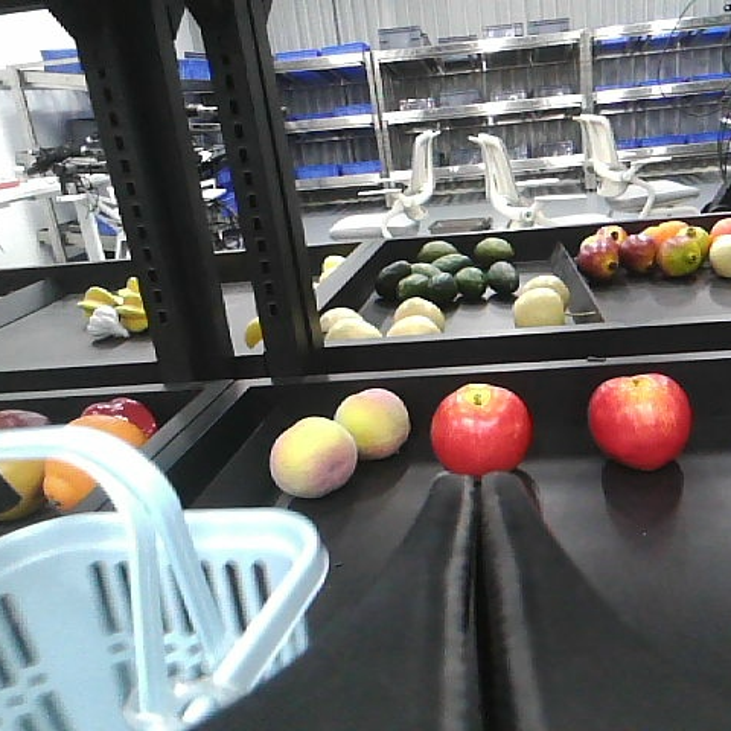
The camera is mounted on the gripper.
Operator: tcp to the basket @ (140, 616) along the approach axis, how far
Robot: 4.5 inches ahead.
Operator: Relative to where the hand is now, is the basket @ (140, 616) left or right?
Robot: That's left.
